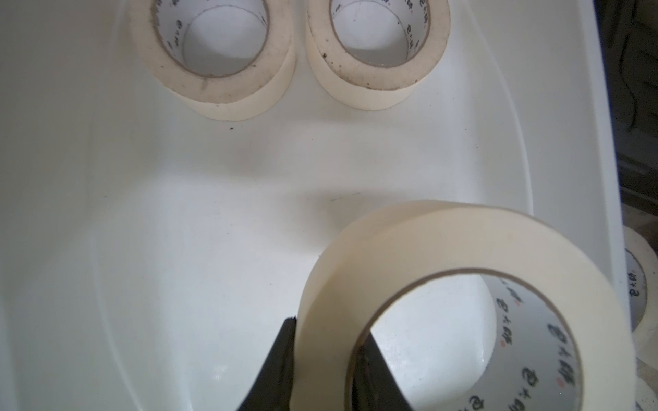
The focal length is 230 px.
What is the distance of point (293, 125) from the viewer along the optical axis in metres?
0.206

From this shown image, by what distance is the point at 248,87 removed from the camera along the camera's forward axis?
0.548 ft

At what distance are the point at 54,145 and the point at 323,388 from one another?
0.184 metres

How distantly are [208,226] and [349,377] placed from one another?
169 millimetres

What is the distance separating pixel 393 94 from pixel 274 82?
0.094m

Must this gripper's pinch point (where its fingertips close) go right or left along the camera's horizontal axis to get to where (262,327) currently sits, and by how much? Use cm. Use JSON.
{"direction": "left", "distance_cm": 5.6}

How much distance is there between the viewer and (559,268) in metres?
0.072

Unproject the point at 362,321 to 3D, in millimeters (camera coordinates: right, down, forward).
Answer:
(11, 35, 72)

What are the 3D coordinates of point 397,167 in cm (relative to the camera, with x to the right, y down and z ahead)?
(6.5, -2.9, 21.4)

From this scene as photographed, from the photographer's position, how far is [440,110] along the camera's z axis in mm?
219

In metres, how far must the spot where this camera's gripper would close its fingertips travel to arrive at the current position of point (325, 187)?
0.129

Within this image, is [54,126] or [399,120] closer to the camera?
[54,126]

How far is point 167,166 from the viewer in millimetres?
194

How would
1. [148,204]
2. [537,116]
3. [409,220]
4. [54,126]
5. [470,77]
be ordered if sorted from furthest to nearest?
[470,77] > [148,204] > [537,116] > [54,126] > [409,220]

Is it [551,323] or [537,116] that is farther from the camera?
[537,116]

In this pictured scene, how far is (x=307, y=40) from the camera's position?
18.9 cm

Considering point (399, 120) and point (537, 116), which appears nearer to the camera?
point (537, 116)

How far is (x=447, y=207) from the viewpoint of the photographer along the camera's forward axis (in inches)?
2.88

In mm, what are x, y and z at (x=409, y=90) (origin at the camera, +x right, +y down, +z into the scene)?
(69, -86, 192)

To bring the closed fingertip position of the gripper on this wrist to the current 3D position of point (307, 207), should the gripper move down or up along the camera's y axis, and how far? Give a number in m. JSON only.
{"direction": "up", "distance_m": 0.046}

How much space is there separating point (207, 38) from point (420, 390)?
35.2 cm

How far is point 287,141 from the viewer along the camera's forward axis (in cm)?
20.5

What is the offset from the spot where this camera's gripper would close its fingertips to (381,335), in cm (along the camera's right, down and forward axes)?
(5.0, 6.4, 11.6)

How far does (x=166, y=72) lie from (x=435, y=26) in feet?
0.673

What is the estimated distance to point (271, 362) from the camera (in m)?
0.071

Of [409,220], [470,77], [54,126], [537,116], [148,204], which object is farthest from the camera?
[470,77]

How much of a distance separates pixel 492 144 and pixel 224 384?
30.1cm
